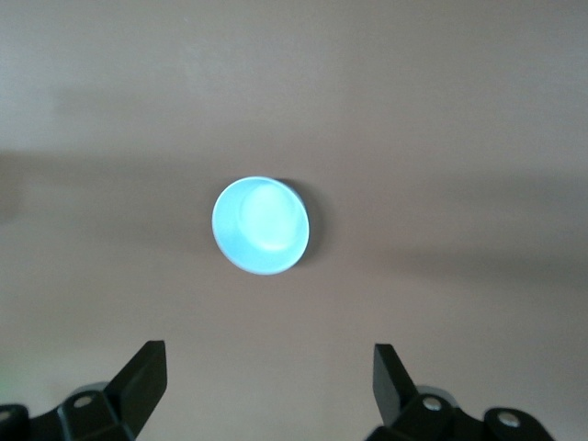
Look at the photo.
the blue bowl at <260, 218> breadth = 12.0 centimetres
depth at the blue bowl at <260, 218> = 45.7 centimetres
